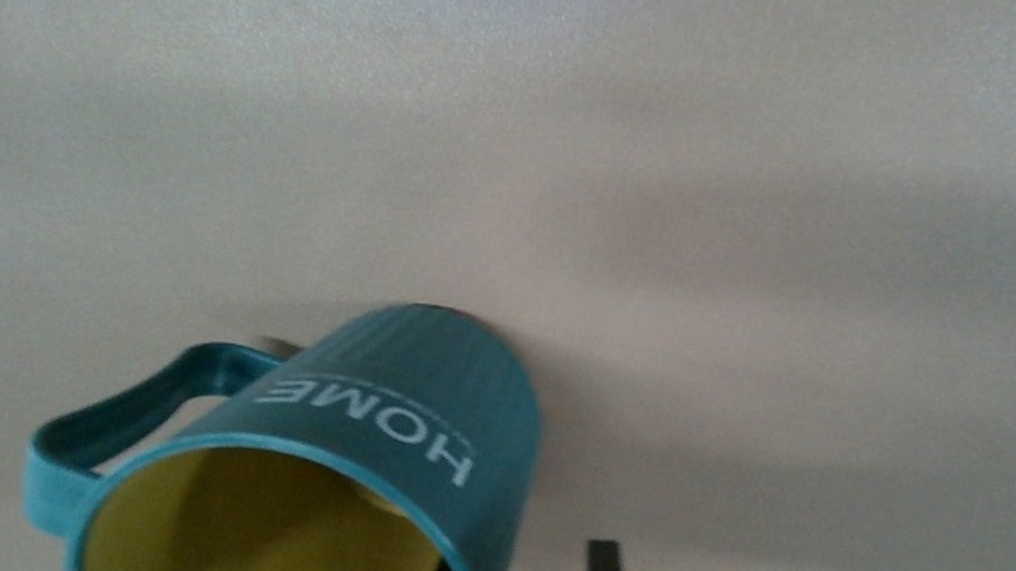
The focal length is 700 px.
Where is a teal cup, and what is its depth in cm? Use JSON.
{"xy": [364, 461], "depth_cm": 12.2}
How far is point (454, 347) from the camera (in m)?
0.181
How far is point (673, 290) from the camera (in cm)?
19.9
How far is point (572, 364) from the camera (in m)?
0.209
